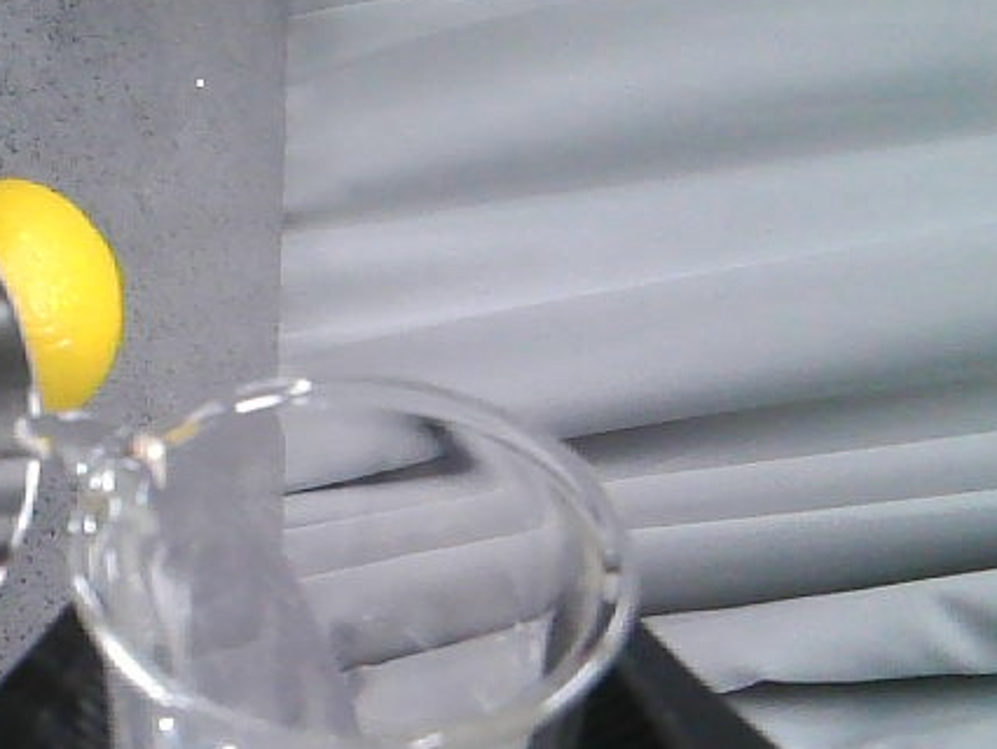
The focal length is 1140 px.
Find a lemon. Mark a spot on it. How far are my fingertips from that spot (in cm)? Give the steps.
Where the fingertips would meet: at (358, 684), depth ≈ 11.7 cm
Lemon: at (50, 256), depth ≈ 30.1 cm
Forward = object depth - fingertip depth = 30.1 - 11.7 = 18.4 cm
Right of the fingertips ≈ -8.0 cm
Down from the fingertips ≈ -6.3 cm
Distance = √(forward² + right² + down²) = √(18.4² + (-8.0)² + (-6.3)²) = 21.0 cm
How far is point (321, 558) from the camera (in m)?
0.12
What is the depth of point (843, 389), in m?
0.63
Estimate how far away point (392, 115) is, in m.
0.78
